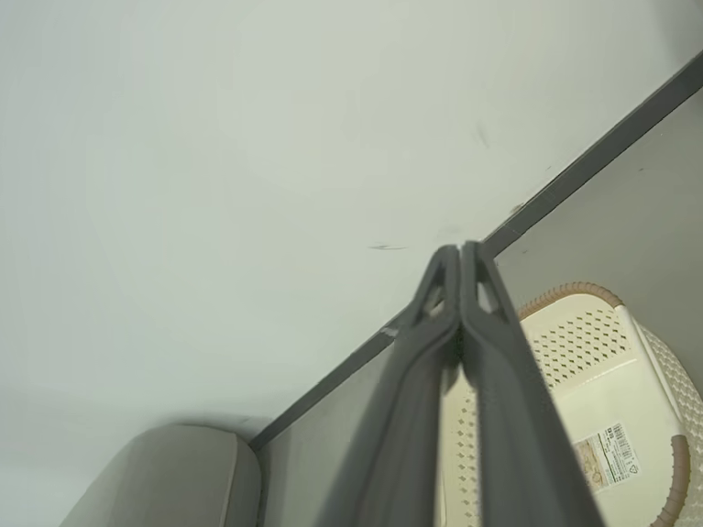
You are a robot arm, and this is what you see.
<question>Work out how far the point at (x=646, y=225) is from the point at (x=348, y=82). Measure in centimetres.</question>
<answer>39.0</answer>
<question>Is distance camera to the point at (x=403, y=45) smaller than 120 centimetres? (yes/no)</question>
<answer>Yes.</answer>
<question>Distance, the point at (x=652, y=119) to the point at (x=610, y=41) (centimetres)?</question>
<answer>11.9</answer>
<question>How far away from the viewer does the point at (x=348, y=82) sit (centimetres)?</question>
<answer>53.0</answer>
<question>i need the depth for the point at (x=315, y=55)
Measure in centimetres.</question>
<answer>50.6</answer>
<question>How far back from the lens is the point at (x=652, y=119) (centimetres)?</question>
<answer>51.2</answer>
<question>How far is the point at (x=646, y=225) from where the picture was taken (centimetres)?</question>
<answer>47.6</answer>
